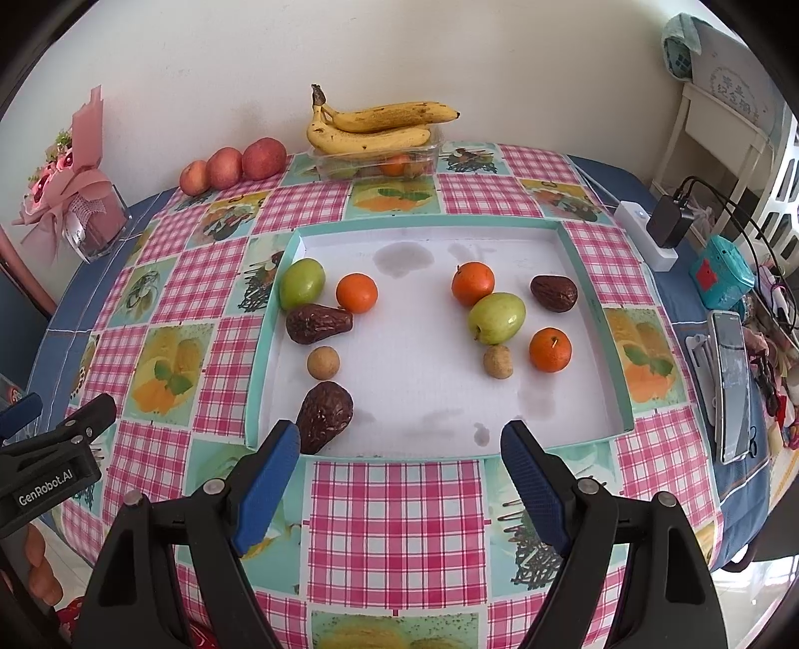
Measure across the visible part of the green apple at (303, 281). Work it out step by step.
Real size ≈ 4.6 cm
Edges: (278, 292), (325, 273)
Size in pixels = √((325 - 278)² + (292 - 273)²) = 51 px
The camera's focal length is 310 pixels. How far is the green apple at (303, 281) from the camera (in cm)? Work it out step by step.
Depth = focal length · real size / size in pixels = 310 · 4.6 / 51 = 28.0 cm
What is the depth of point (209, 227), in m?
0.367
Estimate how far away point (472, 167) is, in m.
0.408
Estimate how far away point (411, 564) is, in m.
0.168
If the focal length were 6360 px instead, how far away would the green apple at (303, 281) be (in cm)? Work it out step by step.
Depth = focal length · real size / size in pixels = 6360 · 4.6 / 51 = 573.6 cm
